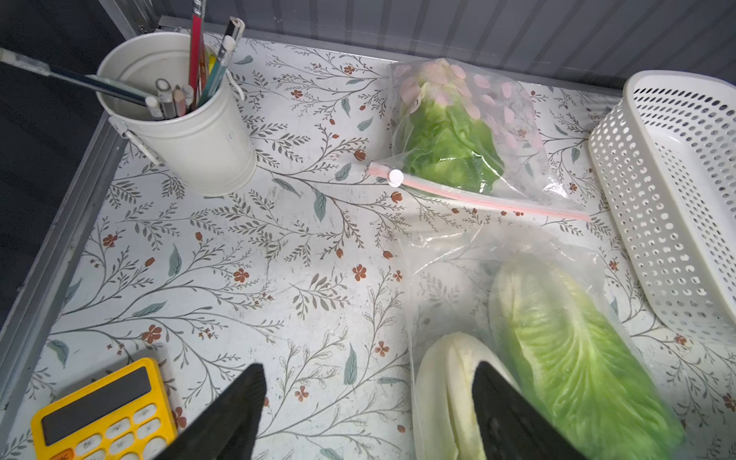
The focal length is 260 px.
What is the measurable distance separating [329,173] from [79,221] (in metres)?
0.269

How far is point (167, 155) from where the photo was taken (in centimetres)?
23.3

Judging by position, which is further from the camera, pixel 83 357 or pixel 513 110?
pixel 513 110

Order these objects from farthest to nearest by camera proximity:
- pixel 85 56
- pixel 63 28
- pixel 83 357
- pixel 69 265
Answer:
1. pixel 85 56
2. pixel 63 28
3. pixel 69 265
4. pixel 83 357

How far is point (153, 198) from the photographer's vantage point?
0.949ft

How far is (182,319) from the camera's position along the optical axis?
25.4 cm

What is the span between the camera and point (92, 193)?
284 millimetres

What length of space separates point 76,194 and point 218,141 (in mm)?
190

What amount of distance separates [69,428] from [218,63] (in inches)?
11.19

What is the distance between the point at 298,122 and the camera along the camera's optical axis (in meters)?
0.351

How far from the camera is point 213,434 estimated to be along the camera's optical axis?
0.214ft

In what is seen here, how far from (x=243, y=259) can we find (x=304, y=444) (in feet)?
0.585

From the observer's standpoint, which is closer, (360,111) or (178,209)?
(178,209)

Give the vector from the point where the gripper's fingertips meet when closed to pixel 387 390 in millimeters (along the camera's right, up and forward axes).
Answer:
(20, -100, 163)

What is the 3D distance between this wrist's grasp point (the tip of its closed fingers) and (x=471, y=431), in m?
0.140

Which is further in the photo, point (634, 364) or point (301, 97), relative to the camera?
point (301, 97)

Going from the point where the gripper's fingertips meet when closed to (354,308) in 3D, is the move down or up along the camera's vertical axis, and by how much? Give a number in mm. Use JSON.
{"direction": "down", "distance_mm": 30}

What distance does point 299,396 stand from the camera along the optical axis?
246mm

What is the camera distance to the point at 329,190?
0.324m

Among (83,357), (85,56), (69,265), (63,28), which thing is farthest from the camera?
(85,56)

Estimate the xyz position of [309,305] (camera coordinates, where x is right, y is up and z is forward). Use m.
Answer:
(-0.062, -0.076, 0.275)

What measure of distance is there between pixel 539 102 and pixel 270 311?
1.667 ft

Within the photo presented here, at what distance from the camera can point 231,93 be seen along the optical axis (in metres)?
0.237

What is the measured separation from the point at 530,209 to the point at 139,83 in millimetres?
402

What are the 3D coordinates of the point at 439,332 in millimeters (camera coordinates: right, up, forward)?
(79, -106, 284)

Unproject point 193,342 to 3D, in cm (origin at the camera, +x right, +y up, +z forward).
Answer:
(-16.9, -10.2, 24.9)

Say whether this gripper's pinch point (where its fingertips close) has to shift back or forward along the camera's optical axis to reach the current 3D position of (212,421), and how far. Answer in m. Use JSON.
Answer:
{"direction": "back", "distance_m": 0.028}
